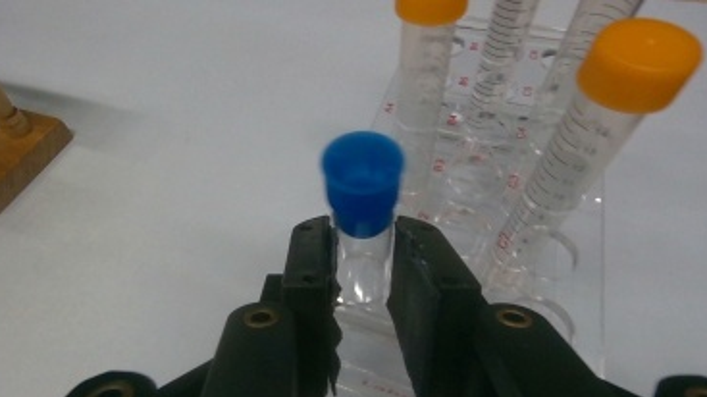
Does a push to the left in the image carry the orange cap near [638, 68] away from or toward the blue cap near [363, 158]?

Toward

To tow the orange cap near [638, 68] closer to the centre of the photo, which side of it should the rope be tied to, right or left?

Left

